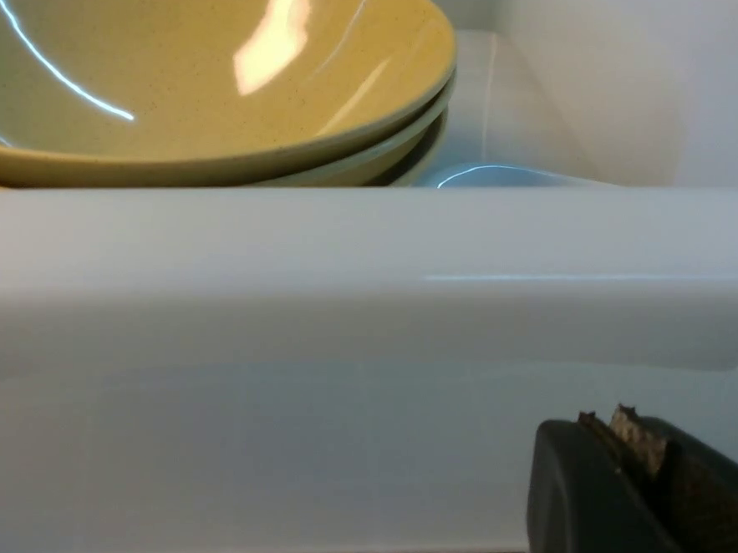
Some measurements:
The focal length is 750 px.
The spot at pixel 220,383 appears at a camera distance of 5 inches.
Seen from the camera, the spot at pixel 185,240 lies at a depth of 5 inches.
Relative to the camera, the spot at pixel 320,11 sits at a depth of 15 inches.
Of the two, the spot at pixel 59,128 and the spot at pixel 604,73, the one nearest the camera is the spot at pixel 59,128.
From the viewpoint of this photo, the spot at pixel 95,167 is 8 inches away.
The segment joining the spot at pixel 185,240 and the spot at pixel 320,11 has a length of 11 inches.
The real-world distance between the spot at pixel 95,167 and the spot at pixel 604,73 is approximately 13 inches.
